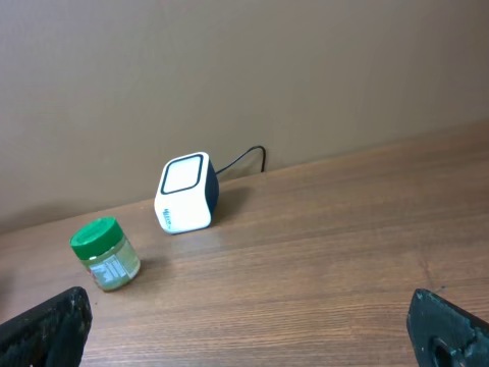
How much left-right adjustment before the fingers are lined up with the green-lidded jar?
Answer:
Left by 0.19 metres.
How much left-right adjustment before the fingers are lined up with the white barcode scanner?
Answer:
Left by 0.10 metres.
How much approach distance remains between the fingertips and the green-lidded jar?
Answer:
About 0.28 metres.
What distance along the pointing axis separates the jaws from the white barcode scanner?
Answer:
About 0.40 metres.
